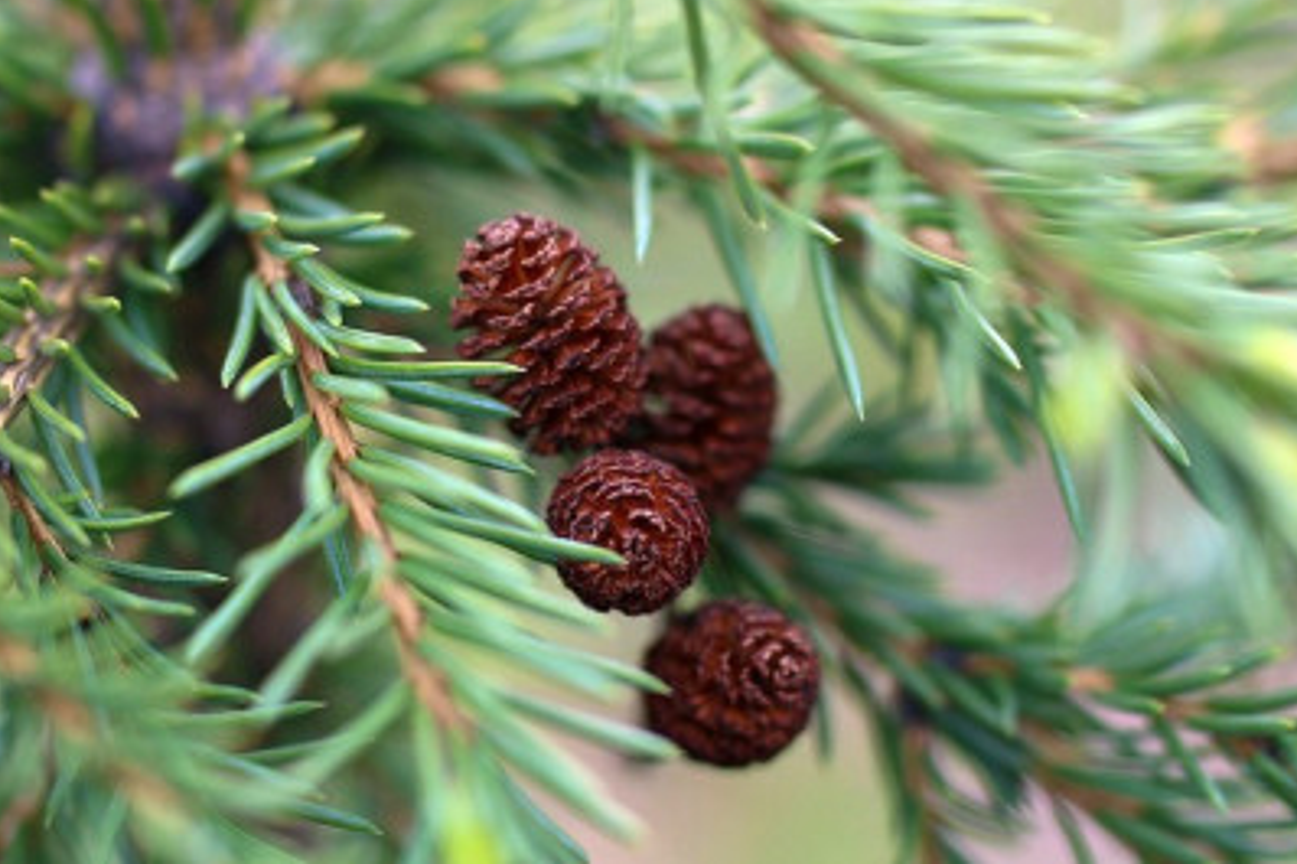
How long is it, the brown pine cone at (552, 334)?
Answer:
Estimated 2 cm.
distance camera the brown twig at (353, 487)
Answer:
About 19 cm.
Does the brown pine cone at (552, 334) measure wider than 4 cm across? True or false?
Answer:
False
